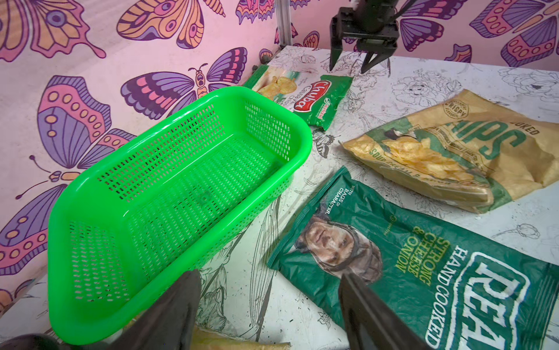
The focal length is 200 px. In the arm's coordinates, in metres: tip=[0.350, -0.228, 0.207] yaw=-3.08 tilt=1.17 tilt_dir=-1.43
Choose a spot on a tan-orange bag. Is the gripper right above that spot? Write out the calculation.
Tan-orange bag: at (472, 155)
Where the gripper would land: (302, 321)
Gap right in the image ≈ 0.288 m
Gap up in the image ≈ 0.192 m
Image right, in the arm's axes = (cos(yaw), sin(yaw)) = (cos(-3.08), sin(-3.08)) = (-0.998, -0.062)
Image up, in the arm's axes = (-sin(yaw), cos(yaw)) = (0.062, -0.998)
Move = gap right × image right + gap up × image up = 0.288 × (-0.998, -0.062) + 0.192 × (0.062, -0.998) = (-0.276, -0.209) m
Target = tip + move = (0.350, -0.228) + (-0.276, -0.209) = (0.074, -0.437) m
Length of the move = √((-0.276)² + (-0.209)²) = 0.346 m
Lined up (within 0.02 m)? 0.346 ≥ 0.02, so no
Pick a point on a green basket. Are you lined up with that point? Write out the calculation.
Green basket: at (179, 190)
Where the gripper would land: (302, 321)
Gap right in the image ≈ -0.213 m
Gap up in the image ≈ 0.195 m
Image right, in the arm's axes = (cos(yaw), sin(yaw)) = (cos(-3.08), sin(-3.08)) = (-0.998, -0.062)
Image up, in the arm's axes = (-sin(yaw), cos(yaw)) = (0.062, -0.998)
Move = gap right × image right + gap up × image up = -0.213 × (-0.998, -0.062) + 0.195 × (0.062, -0.998) = (0.225, -0.181) m
Target = tip + move = (0.350, -0.228) + (0.225, -0.181) = (0.575, -0.409) m
Length of the move = √(0.225² + (-0.181)²) = 0.289 m
Lined up (within 0.02 m)? 0.289 ≥ 0.02, so no
